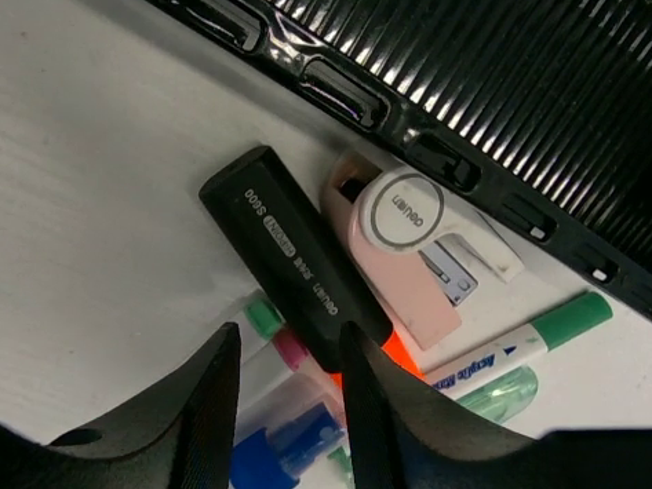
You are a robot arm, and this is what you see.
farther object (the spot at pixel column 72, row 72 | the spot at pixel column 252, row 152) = spot at pixel column 252, row 152
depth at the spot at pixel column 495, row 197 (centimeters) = 12.3
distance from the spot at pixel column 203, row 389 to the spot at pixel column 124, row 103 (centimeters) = 7.8
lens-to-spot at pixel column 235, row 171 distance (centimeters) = 14.2
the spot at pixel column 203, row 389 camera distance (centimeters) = 9.3
